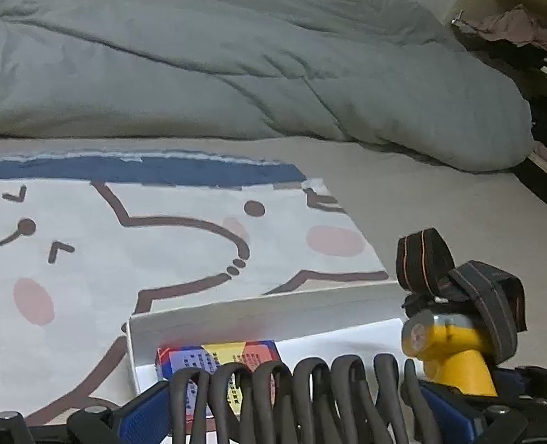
**Question:** How much deeper does the surface at (535, 176) sit in the image than the surface at (163, 198)? In meters, please. A rough figure will do. Just the number.
**Answer:** 0.64

**Question:** What's the length of the vector from the surface at (42, 263) to the surface at (104, 61)? In meters, please. A rough figure will do. Just the number.
**Answer:** 0.34

**Question:** Say the depth of the surface at (104, 61). In meters, please. A rough figure will do. Just the number.
**Answer:** 0.52

**Question:** So how far away from us is the surface at (42, 263) in this picture? In meters, please. A rough figure will do. Just the number.
**Answer:** 0.31

**Question:** Compare the depth of the surface at (117, 344) and the surface at (361, 297); which is closer to the camera?
**Answer:** surface at (117, 344)

**Question:** The surface at (163, 198) and the surface at (535, 176): distance? In meters, please. A rough figure will do. Just the number.
**Answer:** 1.11

